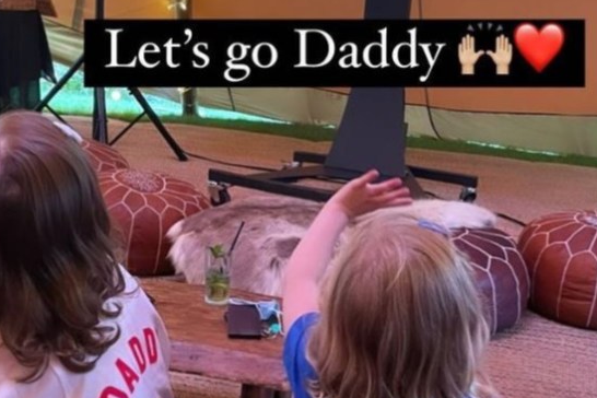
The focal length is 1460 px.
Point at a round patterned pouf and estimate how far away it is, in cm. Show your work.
Pixel: (574, 268)
Edges: (559, 213), (593, 328)
Size in pixels = √((593 - 559)² + (328 - 213)²) = 120 px
True size ≈ 37.2 cm
Depth = focal length × true size / size in pixels = 1460 × 37.2 / 120 = 452.6 cm
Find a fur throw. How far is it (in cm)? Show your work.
Pixel: (280, 234)
Edges: (172, 250), (493, 214)
Size in pixels = √((493 - 172)² + (250 - 214)²) = 323 px
True size ≈ 99.1 cm
Depth = focal length × true size / size in pixels = 1460 × 99.1 / 323 = 447.9 cm
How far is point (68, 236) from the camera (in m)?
2.901
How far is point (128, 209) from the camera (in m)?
4.589
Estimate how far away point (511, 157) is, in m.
6.394
